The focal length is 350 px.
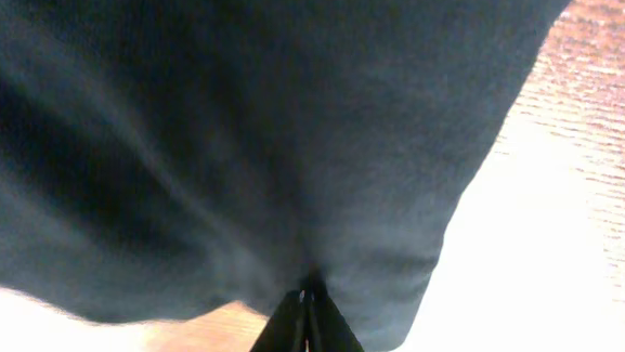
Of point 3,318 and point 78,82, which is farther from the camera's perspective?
point 3,318

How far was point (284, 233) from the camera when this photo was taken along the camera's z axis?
100mm

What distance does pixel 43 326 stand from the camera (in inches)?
5.57

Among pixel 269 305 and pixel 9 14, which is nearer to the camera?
pixel 9 14

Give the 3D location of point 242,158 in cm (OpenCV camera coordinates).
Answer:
(-1.8, -0.4, 8.9)

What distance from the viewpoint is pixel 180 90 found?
0.079 meters

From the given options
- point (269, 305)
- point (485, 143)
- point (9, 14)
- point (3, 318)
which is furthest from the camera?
point (3, 318)

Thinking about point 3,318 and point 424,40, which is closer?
point 424,40

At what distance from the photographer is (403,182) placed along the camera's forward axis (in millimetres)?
94

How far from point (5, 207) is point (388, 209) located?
103 mm

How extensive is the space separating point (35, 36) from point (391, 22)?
0.238 ft

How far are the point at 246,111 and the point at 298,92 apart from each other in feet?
0.043

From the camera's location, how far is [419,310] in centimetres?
12.8

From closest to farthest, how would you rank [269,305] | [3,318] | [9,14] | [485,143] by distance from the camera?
1. [9,14]
2. [485,143]
3. [269,305]
4. [3,318]

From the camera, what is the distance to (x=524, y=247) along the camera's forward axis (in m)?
0.115

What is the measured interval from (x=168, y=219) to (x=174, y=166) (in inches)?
0.73

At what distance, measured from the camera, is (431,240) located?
0.109 meters

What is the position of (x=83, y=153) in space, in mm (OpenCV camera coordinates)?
(-58, -6, 87)

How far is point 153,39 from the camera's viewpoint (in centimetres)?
7.3

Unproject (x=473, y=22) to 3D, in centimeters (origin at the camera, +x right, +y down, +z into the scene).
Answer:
(3.3, -3.2, 7.3)

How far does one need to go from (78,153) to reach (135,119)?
20 millimetres

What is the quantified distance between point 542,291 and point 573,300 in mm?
13

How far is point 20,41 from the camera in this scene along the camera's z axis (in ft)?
0.236
